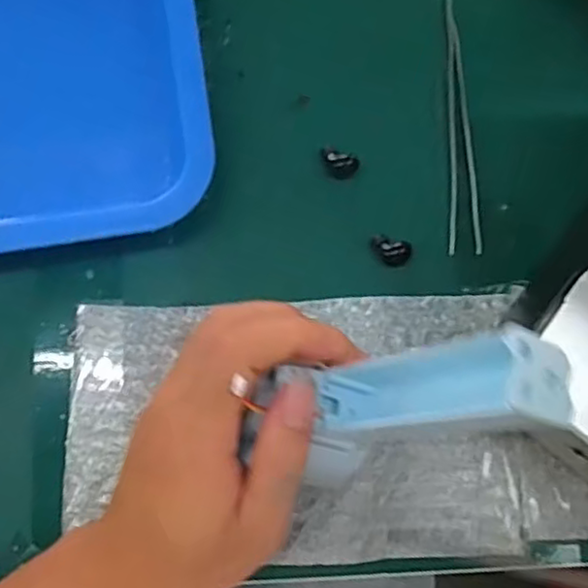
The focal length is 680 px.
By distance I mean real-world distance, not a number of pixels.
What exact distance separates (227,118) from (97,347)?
5.35 inches

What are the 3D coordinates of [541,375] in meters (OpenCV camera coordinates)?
(0.077, 0.025, 0.212)

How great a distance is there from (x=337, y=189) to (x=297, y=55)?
82mm

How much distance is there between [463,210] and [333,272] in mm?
74

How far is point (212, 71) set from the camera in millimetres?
364

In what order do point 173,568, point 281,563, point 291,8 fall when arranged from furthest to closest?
1. point 291,8
2. point 281,563
3. point 173,568

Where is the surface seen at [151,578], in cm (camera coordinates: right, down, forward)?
(-5.3, 10.6, 25.8)

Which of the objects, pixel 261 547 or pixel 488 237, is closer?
pixel 261 547

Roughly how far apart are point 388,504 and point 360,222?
141 millimetres

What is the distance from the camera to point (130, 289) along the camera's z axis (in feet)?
1.144

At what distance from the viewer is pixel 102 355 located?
34.2 centimetres

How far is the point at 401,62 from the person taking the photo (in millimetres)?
372

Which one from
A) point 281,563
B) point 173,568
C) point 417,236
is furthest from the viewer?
point 417,236

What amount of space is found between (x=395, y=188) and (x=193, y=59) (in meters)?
0.120

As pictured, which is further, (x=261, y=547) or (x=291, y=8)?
(x=291, y=8)

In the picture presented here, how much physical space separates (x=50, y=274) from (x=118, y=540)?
14.6 cm

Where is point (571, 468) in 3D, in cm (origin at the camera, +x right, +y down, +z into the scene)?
(13.6, 8.5, 33.3)

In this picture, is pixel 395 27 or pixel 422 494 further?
pixel 395 27

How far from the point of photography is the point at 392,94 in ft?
1.196

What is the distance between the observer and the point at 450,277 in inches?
13.78

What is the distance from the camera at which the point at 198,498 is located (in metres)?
0.246

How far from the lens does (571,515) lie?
0.330 m

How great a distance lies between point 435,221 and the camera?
35.2 cm
